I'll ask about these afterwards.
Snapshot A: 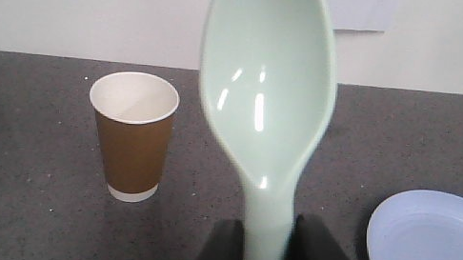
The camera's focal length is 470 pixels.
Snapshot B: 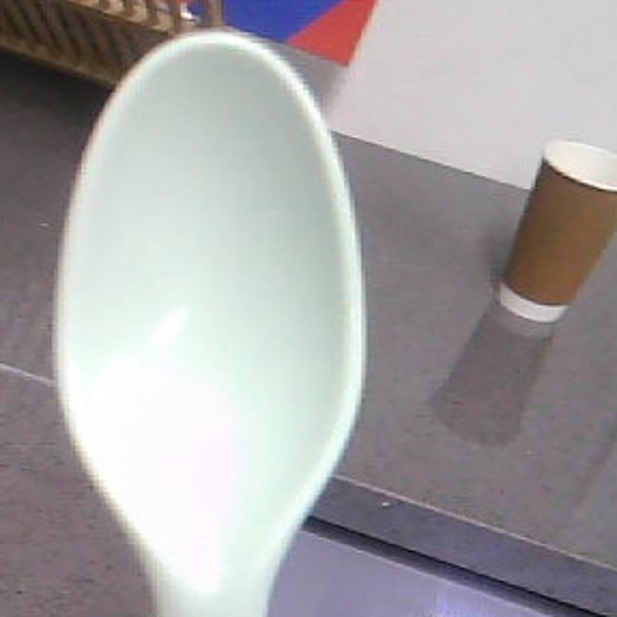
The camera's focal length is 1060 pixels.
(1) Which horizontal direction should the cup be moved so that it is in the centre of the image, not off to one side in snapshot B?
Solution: left
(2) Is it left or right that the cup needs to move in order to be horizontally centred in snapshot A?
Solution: right
